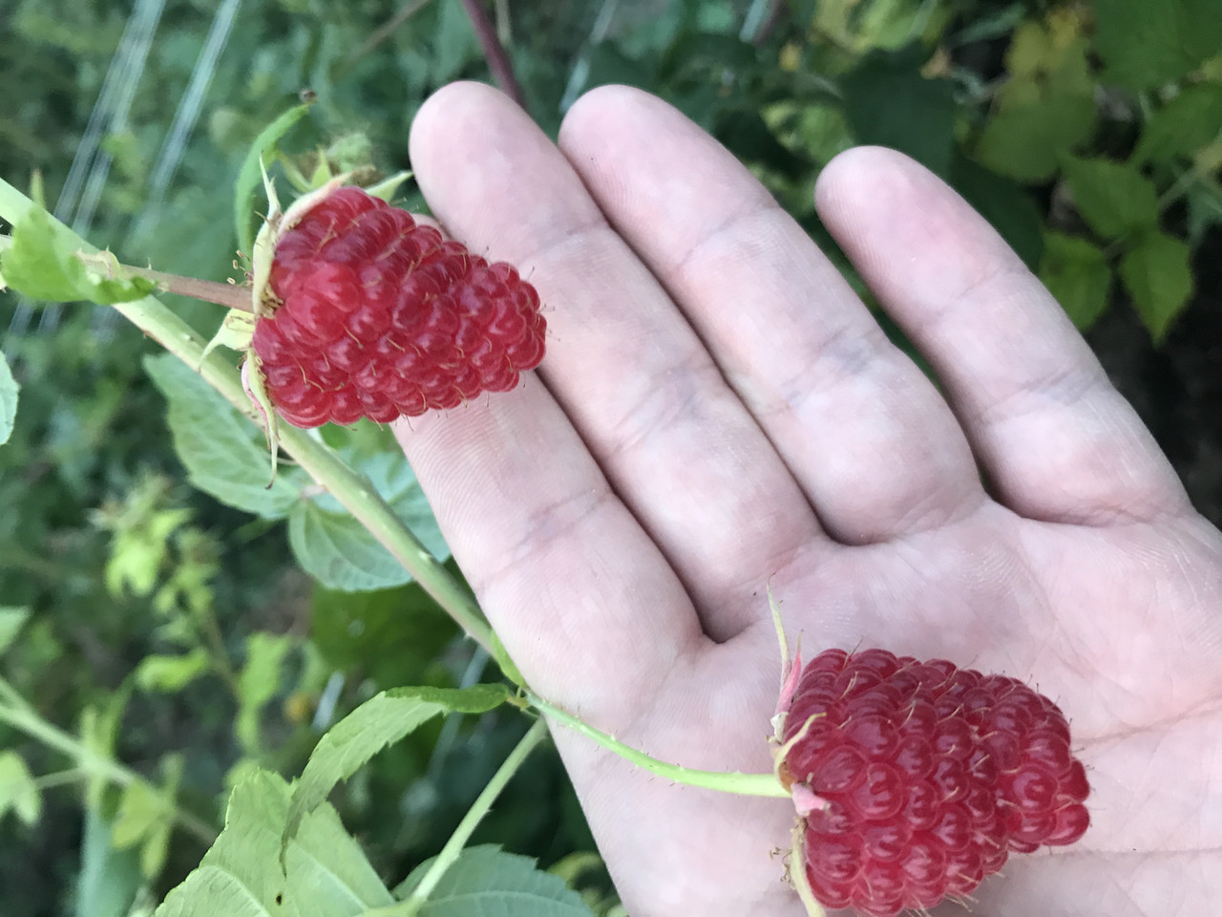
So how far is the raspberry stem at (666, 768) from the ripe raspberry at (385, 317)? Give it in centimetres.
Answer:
6.2 centimetres.
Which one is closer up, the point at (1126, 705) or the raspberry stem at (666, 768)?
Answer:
The raspberry stem at (666, 768).
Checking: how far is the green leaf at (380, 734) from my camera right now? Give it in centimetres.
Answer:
13.9 centimetres.
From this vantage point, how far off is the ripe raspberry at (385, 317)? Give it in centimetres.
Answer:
13.8 centimetres.
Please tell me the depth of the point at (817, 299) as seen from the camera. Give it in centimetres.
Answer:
18.8 centimetres.
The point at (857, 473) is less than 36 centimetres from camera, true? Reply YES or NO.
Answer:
YES.
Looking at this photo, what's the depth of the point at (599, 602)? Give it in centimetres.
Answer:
16.7 centimetres.
